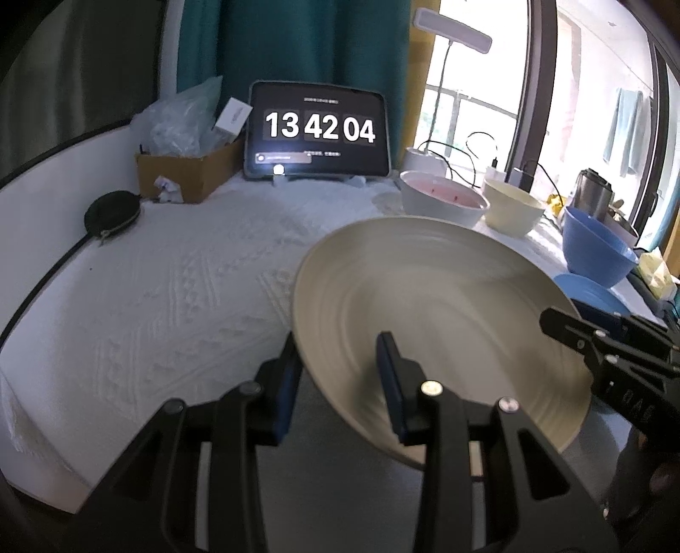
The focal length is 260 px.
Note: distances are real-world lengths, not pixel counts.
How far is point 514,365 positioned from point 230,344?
176 mm

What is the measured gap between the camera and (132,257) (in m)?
0.201

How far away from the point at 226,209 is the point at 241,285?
149 mm

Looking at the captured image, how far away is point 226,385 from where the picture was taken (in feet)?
0.422

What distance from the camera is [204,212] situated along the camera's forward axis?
28.6 cm

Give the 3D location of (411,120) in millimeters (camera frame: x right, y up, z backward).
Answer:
(142, 302, -432)

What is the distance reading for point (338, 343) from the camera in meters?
0.122

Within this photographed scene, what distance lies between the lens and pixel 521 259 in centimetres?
17.6

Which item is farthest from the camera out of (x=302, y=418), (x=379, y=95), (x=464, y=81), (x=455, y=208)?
(x=464, y=81)

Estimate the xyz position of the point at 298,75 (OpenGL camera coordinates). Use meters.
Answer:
(-0.074, 0.364, -0.370)

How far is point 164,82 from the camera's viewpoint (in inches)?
11.29

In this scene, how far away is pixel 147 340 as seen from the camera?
138 millimetres

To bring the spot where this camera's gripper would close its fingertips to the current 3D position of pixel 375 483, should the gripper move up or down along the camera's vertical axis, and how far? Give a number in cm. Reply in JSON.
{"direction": "down", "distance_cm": 6.6}

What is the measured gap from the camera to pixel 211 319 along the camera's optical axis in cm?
16.4

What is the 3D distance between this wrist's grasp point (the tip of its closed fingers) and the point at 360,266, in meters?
0.057

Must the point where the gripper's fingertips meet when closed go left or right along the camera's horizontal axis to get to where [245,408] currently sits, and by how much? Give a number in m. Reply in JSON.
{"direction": "left", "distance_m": 0.028}

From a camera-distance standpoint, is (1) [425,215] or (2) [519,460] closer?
(2) [519,460]

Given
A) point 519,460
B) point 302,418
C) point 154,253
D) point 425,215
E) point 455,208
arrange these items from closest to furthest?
point 519,460 < point 302,418 < point 154,253 < point 455,208 < point 425,215

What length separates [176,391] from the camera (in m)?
0.117

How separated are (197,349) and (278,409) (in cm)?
10.0

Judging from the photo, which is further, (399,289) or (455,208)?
(455,208)

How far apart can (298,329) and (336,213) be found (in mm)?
234

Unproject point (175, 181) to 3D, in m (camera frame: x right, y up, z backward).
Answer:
(-0.215, 0.123, -0.279)

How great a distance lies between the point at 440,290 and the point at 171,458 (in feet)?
0.572

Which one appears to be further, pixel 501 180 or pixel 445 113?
pixel 445 113

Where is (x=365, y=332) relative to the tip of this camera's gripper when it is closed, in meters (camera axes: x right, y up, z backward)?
(0.015, 0.004, -0.005)

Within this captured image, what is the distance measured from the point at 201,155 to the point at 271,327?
0.822 ft
